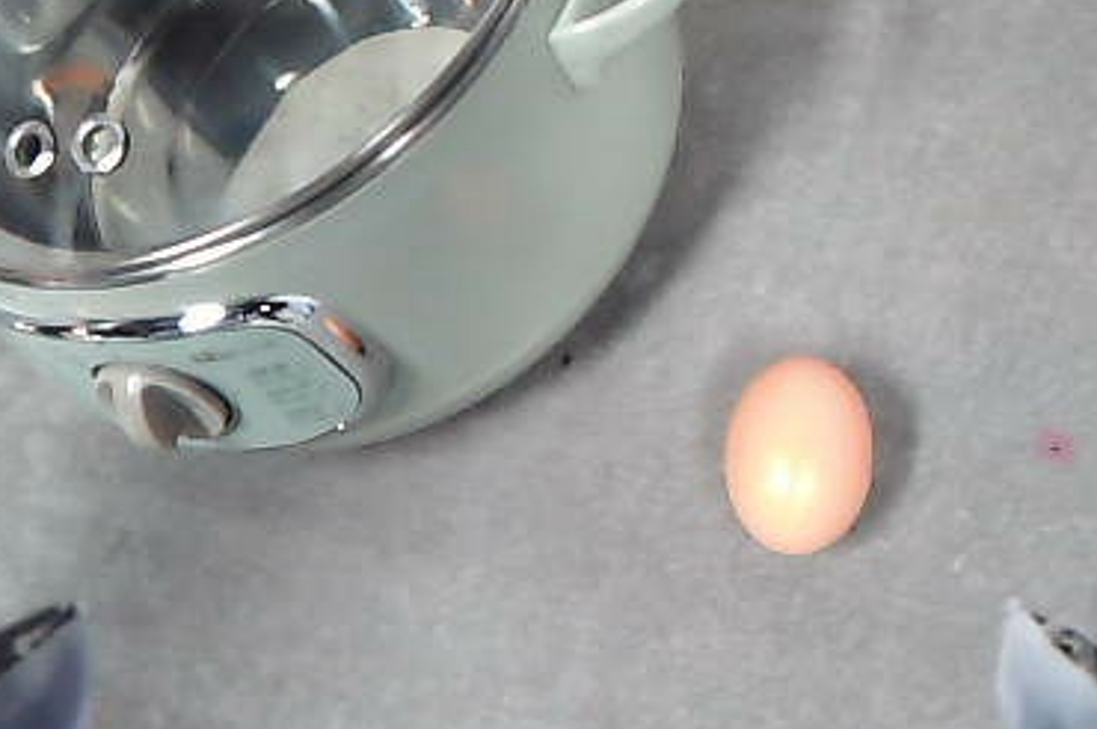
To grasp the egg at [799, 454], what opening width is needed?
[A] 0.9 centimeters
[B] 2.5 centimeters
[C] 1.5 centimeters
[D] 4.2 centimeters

D

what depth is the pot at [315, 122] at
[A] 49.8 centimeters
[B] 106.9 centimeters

A

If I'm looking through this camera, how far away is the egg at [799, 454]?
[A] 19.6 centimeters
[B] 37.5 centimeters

B

